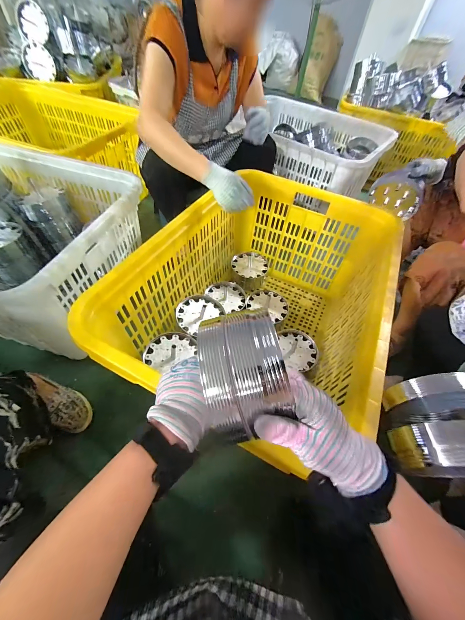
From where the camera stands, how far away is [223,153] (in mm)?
991

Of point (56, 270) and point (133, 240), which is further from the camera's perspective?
point (133, 240)

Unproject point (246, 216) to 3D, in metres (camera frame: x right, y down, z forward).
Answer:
(0.058, -0.384, 1.007)

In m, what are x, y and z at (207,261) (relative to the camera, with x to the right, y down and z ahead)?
(-0.092, -0.184, 0.920)

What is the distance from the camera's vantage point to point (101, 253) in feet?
2.39

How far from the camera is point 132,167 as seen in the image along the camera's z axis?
3.922ft

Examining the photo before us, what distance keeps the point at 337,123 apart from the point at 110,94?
1.48 m

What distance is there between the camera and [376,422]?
0.39m

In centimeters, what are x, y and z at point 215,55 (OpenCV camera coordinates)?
(-5.4, -80.1, 77.0)

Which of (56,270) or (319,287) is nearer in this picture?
(56,270)

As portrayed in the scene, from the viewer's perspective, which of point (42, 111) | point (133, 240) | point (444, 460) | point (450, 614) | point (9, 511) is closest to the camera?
point (450, 614)

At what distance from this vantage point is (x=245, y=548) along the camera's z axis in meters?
0.56

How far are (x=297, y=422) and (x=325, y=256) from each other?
34.22 inches

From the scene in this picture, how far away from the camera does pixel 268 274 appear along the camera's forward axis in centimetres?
114.1

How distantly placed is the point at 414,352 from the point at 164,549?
31.28 inches

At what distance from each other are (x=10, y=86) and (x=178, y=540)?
2.07m

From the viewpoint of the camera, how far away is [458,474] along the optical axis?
1.264ft

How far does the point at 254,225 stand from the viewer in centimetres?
103.9

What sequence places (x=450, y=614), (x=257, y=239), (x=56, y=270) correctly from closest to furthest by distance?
1. (x=450, y=614)
2. (x=56, y=270)
3. (x=257, y=239)

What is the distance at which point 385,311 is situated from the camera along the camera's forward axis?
528mm

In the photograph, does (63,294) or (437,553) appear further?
(63,294)

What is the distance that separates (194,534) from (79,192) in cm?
112.1

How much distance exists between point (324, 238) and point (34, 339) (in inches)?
40.86
